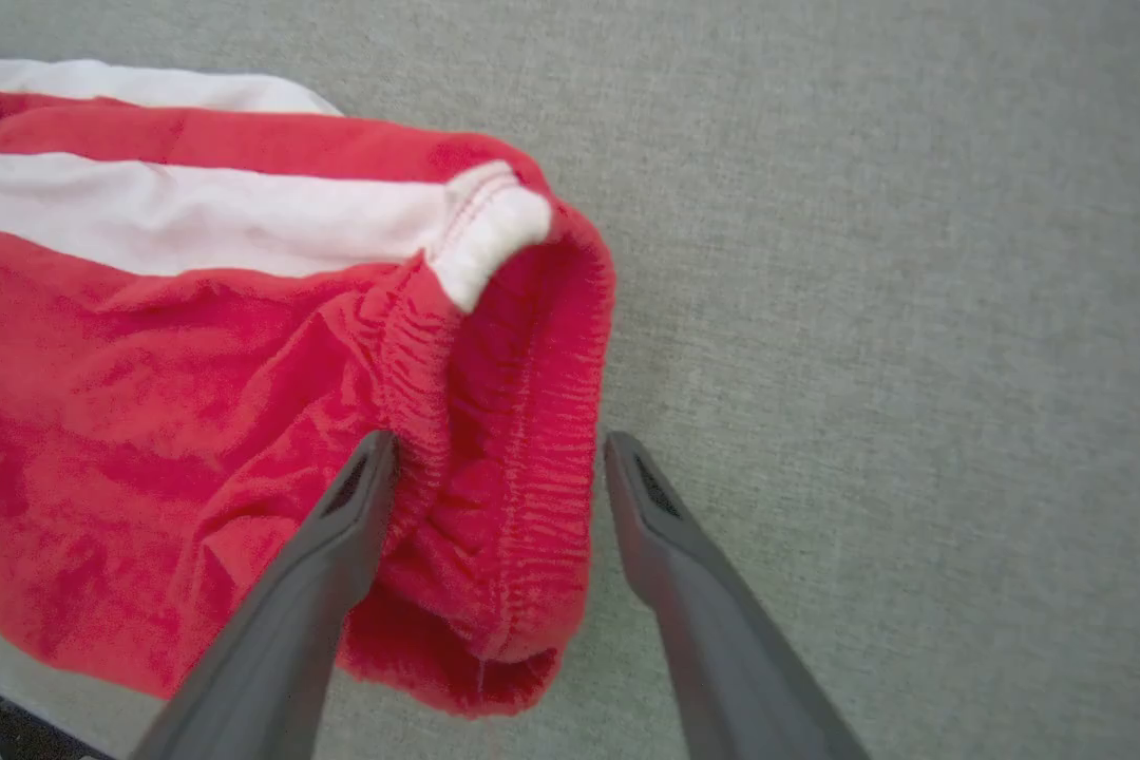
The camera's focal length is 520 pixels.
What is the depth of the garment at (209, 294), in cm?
14.1
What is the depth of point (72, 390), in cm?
14.1
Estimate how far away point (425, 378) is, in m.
0.103
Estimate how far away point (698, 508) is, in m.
0.127
